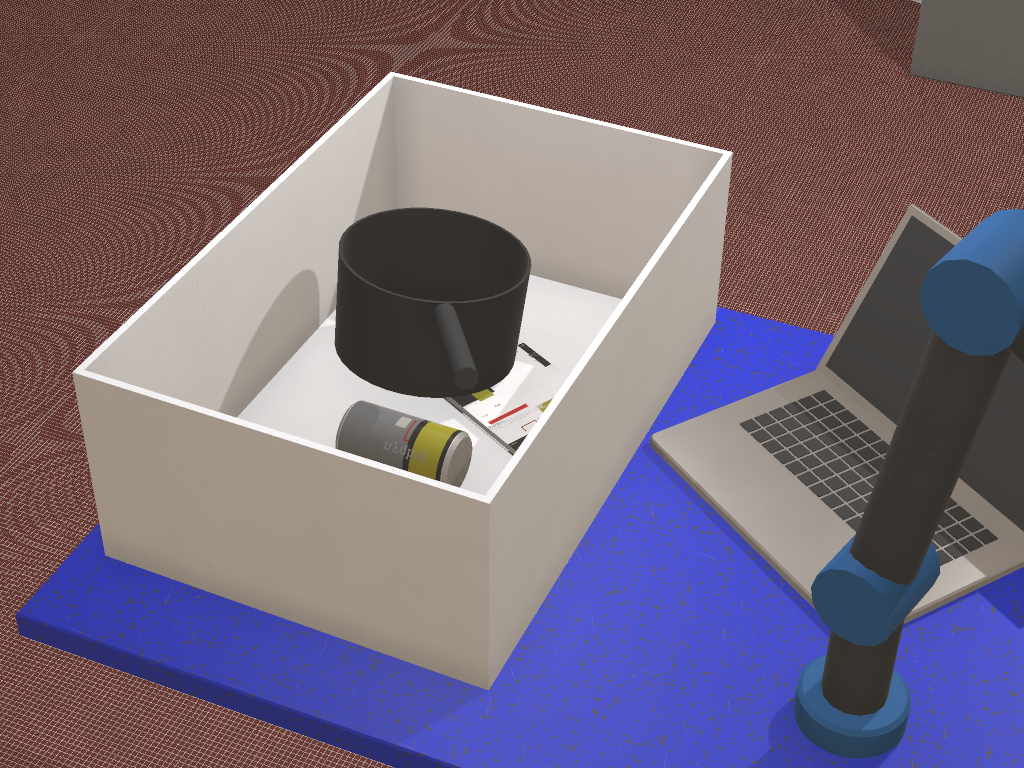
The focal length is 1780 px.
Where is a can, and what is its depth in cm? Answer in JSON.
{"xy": [405, 442], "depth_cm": 171.8}
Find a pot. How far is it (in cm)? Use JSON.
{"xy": [415, 328], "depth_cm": 177.1}
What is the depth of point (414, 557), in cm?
149.3
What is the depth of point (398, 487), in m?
1.451
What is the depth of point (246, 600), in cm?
162.7
